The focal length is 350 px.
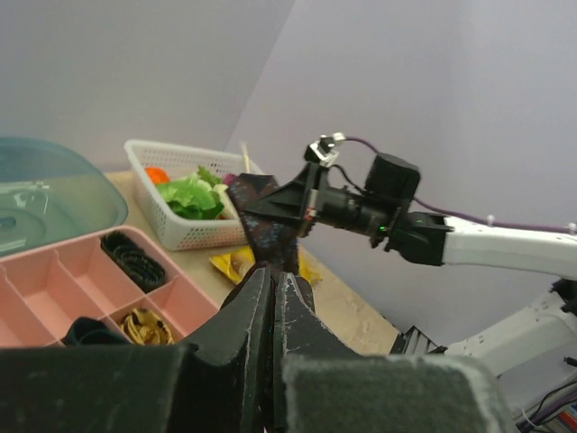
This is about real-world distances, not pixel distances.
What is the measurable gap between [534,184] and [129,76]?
83.0 cm

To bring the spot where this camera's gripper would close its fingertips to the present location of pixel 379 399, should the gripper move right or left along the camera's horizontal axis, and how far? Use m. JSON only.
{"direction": "right", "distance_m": 0.016}

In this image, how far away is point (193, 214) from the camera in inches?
25.87

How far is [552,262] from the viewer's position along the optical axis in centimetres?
45.3

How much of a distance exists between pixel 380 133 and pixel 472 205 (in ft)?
0.876

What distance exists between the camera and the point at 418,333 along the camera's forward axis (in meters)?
0.889

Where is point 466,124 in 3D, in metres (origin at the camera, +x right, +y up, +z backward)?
(0.370, 0.205, -0.750)

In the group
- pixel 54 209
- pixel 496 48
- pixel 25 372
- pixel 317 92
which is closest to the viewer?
pixel 25 372

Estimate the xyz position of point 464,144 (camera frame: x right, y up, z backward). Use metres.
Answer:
(0.371, 0.162, -0.760)

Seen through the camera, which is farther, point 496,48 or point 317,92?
point 317,92

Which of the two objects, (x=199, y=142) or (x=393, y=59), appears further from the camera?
(x=199, y=142)

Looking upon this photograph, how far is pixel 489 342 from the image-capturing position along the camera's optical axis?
524 mm

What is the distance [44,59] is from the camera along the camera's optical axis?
0.533m

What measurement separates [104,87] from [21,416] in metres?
0.738

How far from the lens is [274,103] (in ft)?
3.176

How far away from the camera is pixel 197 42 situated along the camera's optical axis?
735mm

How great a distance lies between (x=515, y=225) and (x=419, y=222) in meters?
0.132

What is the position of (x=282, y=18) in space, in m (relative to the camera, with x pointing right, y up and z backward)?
(-0.030, 0.509, -0.884)

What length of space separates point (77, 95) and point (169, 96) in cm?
20.3

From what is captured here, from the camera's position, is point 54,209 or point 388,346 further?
point 388,346

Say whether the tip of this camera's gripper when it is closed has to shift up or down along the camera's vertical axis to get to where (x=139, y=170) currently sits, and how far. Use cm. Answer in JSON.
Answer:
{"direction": "up", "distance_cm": 11.3}

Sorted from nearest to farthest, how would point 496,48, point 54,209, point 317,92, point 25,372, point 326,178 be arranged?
point 25,372 → point 326,178 → point 54,209 → point 496,48 → point 317,92

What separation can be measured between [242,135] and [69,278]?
2.273ft

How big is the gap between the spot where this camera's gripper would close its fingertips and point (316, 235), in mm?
825

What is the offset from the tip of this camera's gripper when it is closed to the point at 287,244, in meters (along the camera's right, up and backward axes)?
(-0.002, -0.013, -0.365)

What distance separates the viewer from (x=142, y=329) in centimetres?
43.7

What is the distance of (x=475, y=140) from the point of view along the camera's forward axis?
74.8 centimetres
